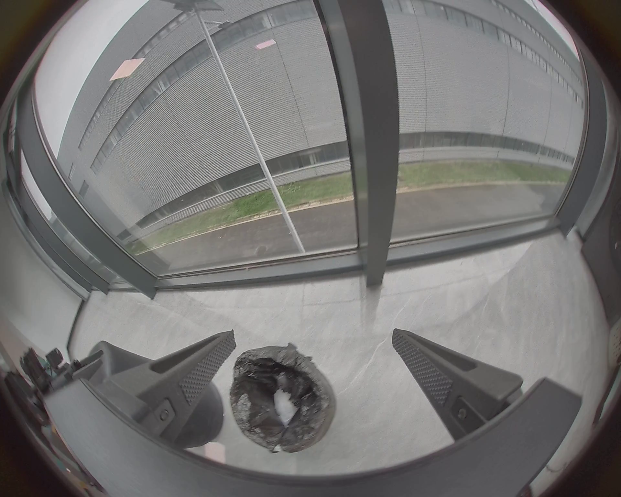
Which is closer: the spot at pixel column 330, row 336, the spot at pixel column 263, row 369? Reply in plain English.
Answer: In this photo, of the spot at pixel column 330, row 336 and the spot at pixel column 263, row 369, the one closer to the camera is the spot at pixel column 263, row 369.
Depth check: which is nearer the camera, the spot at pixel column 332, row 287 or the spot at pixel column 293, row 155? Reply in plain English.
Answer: Between the spot at pixel column 332, row 287 and the spot at pixel column 293, row 155, the lens is nearest to the spot at pixel column 293, row 155.
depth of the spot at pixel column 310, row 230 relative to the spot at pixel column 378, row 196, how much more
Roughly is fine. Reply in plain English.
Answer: The depth of the spot at pixel column 310, row 230 exceeds that of the spot at pixel column 378, row 196 by 32 cm.
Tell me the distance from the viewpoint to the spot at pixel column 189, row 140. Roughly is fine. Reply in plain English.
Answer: The camera depth at the spot at pixel column 189, row 140 is 37 cm.
